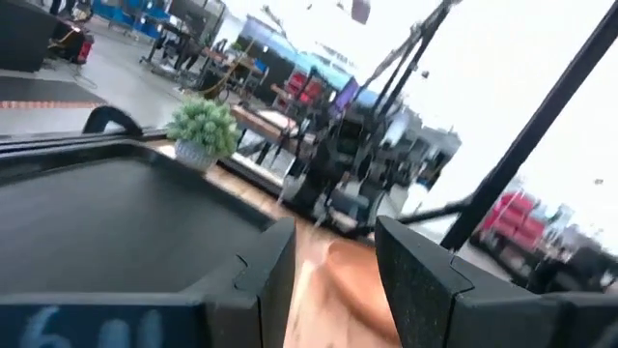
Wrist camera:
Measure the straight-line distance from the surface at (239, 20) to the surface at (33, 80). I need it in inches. 121.2 inches
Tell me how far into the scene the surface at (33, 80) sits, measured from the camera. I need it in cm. 283.4 centimeters
